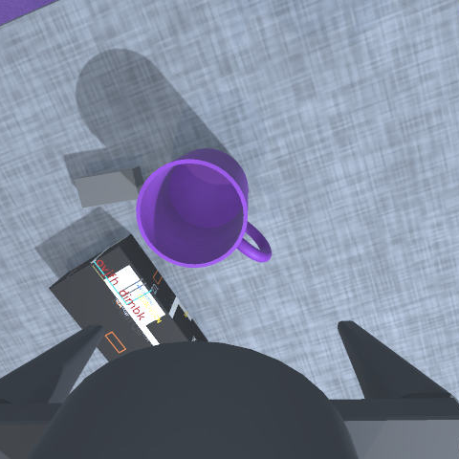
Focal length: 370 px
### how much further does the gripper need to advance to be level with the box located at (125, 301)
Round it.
Around 22 centimetres.

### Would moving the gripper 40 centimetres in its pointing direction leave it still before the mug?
No.

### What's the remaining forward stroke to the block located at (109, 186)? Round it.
Around 23 centimetres.

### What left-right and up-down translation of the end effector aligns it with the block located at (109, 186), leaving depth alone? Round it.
12 centimetres left / 2 centimetres up.

